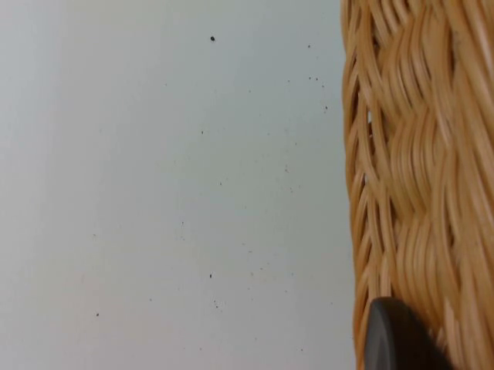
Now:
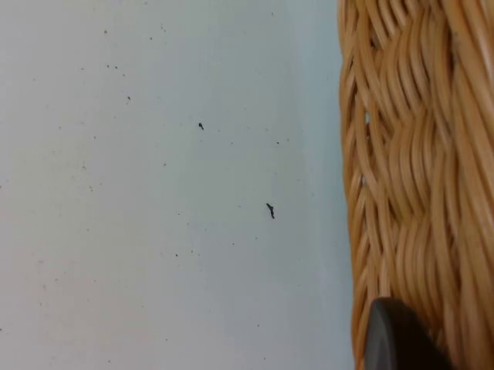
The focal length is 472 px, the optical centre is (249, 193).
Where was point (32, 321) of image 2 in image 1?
[241, 302]
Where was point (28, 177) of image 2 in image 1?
[242, 175]
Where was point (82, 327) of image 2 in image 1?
[281, 313]
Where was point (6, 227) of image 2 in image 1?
[224, 217]
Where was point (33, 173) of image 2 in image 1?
[246, 171]
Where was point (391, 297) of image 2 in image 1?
on the gripper
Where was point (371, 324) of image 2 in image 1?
on the gripper
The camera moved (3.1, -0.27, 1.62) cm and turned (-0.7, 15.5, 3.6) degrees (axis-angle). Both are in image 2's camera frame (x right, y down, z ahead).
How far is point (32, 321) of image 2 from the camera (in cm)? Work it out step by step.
Same point in image 1: (241, 302)
Lens distortion: small
Corrected for the turn = (241, 302) rotated by (0.7, -15.5, -3.6) degrees = (117, 305)
Parallax in x = 117 - 32 = 85 px
Pixels from centre = 117 - 249 = -132 px
Depth = (focal length * move right - pixels from centre * move ahead) / parallax = (472 * 3.1 - (-132) * 1.62) / 85 = (1463.2 - (-213.84)) / 85 = 1677.04 / 85 = 19.7 cm
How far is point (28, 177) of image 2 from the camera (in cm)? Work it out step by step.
Same point in image 1: (242, 175)
Lens distortion: small
Corrected for the turn = (242, 175) rotated by (0.7, -15.5, -3.6) degrees = (109, 173)
Parallax in x = 109 - 28 = 81 px
Pixels from centre = 109 - 249 = -140 px
Depth = (focal length * move right - pixels from centre * move ahead) / parallax = (472 * 3.1 - (-140) * 1.62) / 81 = (1463.2 - (-226.8)) / 81 = 1690 / 81 = 20.9 cm
